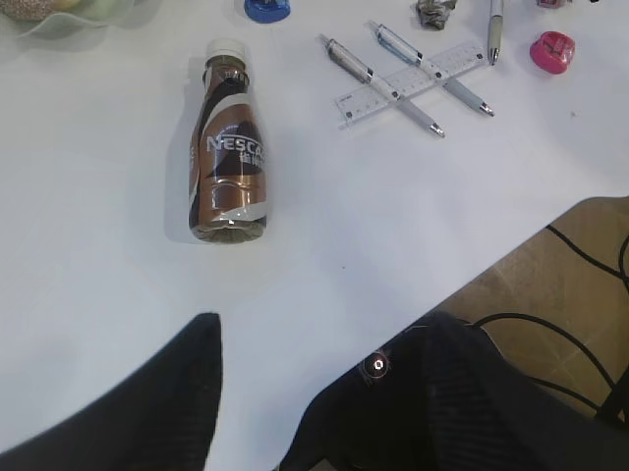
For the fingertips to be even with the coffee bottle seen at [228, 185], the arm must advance 23.0 centimeters.
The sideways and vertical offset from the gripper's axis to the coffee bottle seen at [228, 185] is 6.6 centimeters left and 2.9 centimeters down.
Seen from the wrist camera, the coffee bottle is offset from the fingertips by 6.6 centimeters left.
